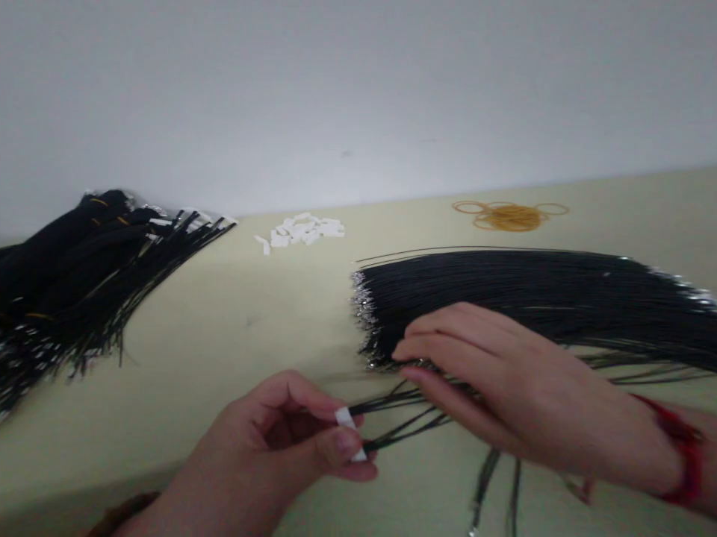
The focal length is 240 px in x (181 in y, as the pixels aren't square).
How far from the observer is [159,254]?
32.2cm

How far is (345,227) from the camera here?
0.386 meters

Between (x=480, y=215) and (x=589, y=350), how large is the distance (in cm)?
27.3

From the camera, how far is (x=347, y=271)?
306 millimetres

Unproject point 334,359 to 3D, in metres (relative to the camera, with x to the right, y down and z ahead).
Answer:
(-0.022, 0.108, 0.208)

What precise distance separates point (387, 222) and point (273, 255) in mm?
195

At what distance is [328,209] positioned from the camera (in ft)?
1.426

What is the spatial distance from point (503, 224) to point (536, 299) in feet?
0.594

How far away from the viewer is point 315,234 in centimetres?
36.9

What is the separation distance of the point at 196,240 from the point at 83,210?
18.4 cm

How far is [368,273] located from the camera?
0.296 metres

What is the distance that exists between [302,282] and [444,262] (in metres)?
0.179

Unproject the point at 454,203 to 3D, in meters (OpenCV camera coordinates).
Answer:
(0.165, -0.151, 0.449)

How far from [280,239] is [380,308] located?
21.5cm

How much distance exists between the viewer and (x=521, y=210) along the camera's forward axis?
15.94 inches

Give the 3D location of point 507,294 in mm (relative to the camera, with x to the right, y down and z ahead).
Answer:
(148, 35, 265)

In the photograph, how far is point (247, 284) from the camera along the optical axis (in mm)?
284

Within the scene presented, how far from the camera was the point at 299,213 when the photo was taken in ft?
1.396
